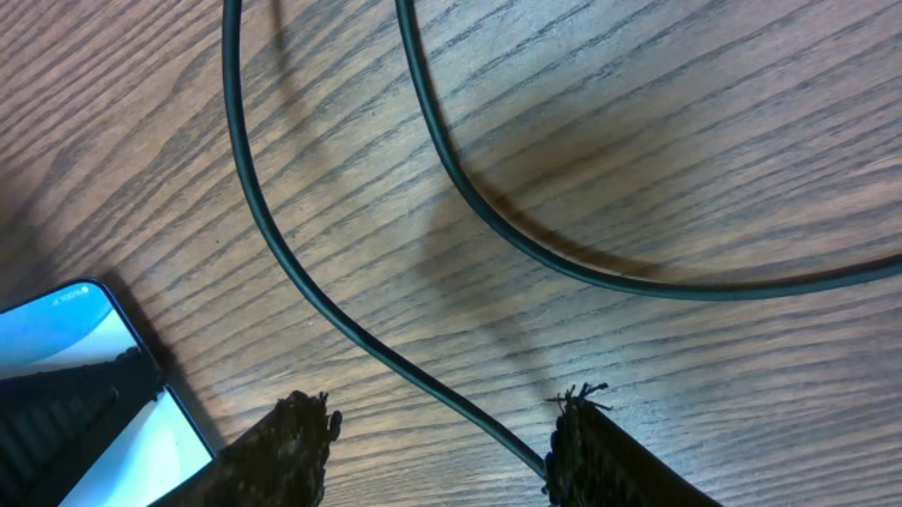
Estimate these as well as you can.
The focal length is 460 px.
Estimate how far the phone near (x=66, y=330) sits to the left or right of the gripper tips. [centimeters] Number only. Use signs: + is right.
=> -16.3
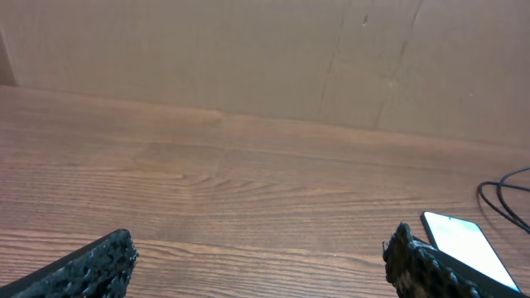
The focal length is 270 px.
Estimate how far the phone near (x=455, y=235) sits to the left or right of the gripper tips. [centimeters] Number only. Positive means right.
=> 25.1
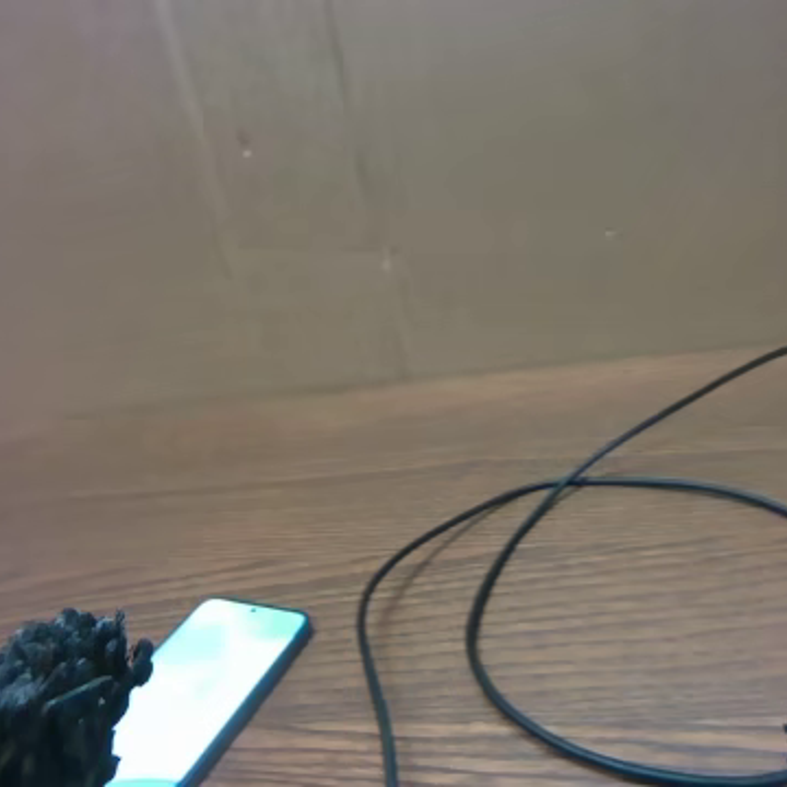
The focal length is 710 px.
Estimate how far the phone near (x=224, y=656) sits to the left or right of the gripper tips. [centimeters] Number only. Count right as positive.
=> -13.0
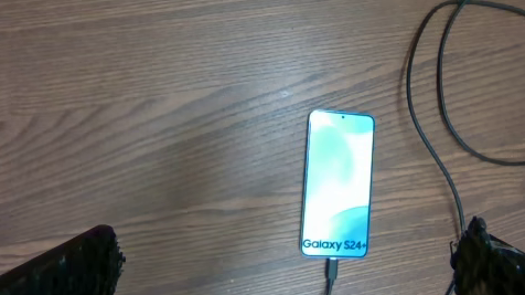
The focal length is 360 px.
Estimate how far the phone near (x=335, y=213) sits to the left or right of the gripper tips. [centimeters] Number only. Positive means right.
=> 4.5
